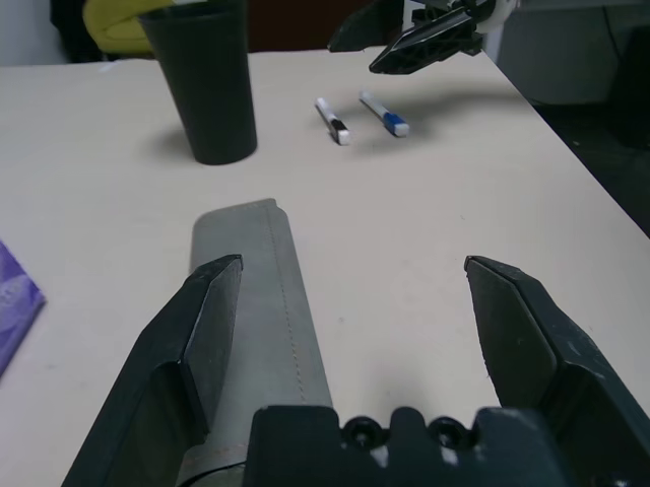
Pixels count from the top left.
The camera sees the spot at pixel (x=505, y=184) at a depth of 30 cm.
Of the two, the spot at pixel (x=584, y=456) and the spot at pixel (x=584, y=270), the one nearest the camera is the spot at pixel (x=584, y=456).
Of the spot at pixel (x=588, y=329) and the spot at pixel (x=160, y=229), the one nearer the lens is the spot at pixel (x=588, y=329).
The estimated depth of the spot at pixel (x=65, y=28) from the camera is 182 cm.
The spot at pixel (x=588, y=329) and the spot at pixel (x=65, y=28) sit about 233 cm from each other.
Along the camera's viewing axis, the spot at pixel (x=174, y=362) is 8 cm out.
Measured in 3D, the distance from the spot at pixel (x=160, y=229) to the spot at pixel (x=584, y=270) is 27 cm.
